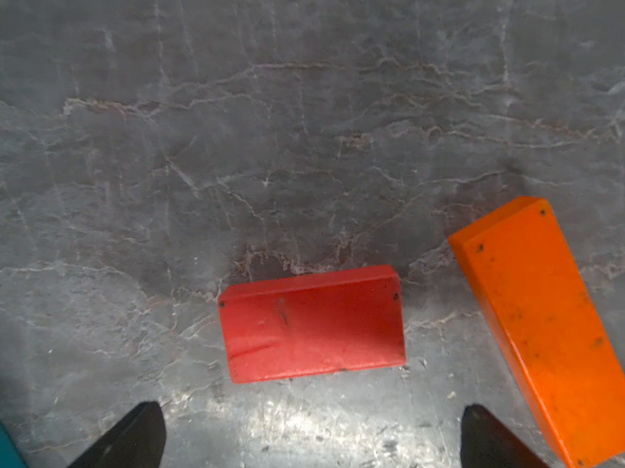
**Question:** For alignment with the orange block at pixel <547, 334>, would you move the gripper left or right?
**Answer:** right

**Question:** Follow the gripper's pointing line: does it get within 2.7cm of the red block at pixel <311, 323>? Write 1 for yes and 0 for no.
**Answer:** 1

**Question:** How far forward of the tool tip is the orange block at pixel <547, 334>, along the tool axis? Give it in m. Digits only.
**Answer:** 0.021

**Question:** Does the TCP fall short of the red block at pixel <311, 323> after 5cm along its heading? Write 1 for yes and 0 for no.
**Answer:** 0

